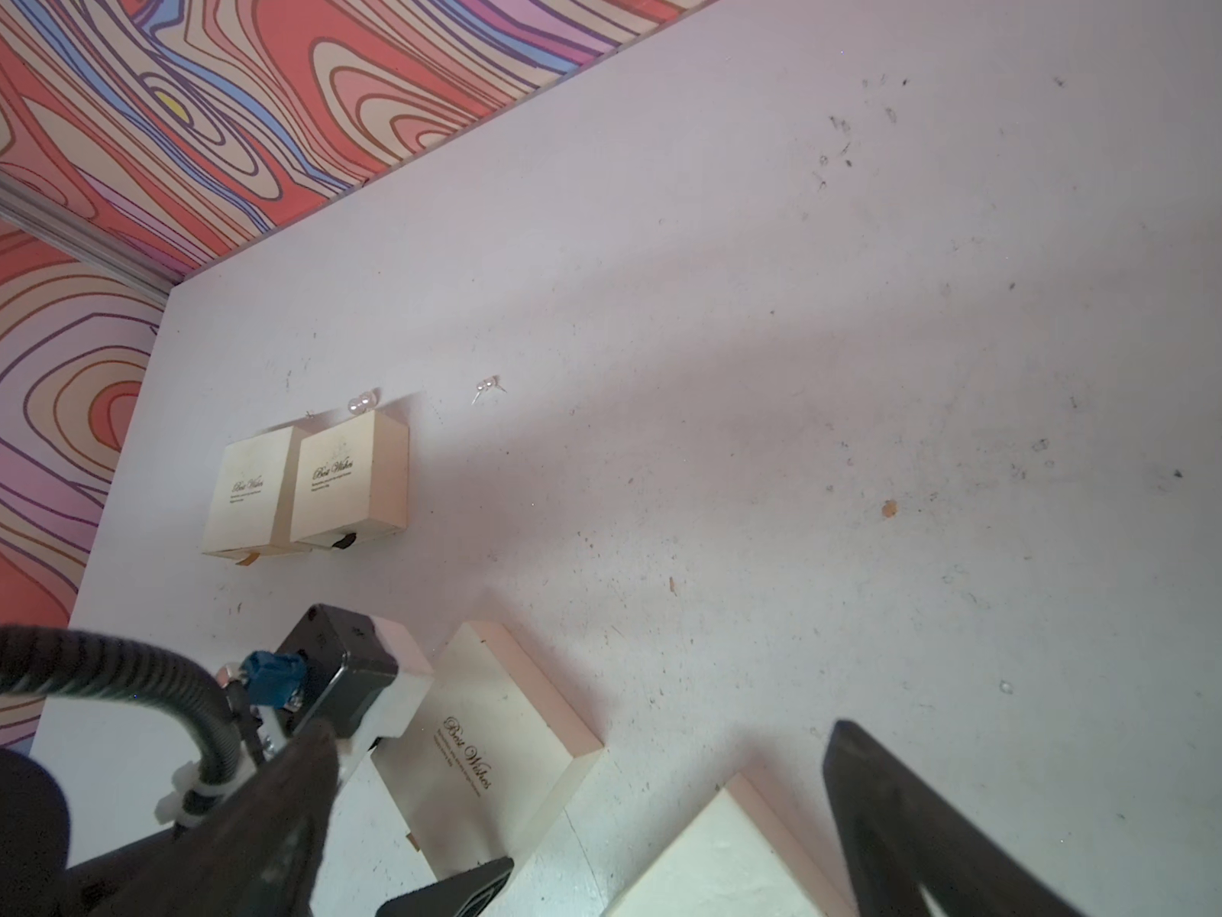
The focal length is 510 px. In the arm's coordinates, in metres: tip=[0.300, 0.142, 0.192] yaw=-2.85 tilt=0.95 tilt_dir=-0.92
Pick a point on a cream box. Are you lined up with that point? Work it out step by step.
Cream box: at (250, 510)
Where the gripper would land, going straight down: (748, 717)
Gap right in the picture ≈ -0.362 m
Gap up in the picture ≈ 0.132 m
Picture right, in the arm's axes = (cos(yaw), sin(yaw)) = (cos(-2.85), sin(-2.85)) = (-0.958, -0.287)
Picture up, in the arm's axes = (-sin(yaw), cos(yaw)) = (0.287, -0.958)
Move = gap right × picture right + gap up × picture up = -0.362 × (-0.958, -0.287) + 0.132 × (0.287, -0.958) = (0.385, -0.023) m
Target = tip + move = (0.300, 0.142) + (0.385, -0.023) = (0.685, 0.119) m
Length of the move = √(0.385² + (-0.023)²) = 0.386 m
Lined up (within 0.02 m)? 0.386 ≥ 0.02, so no
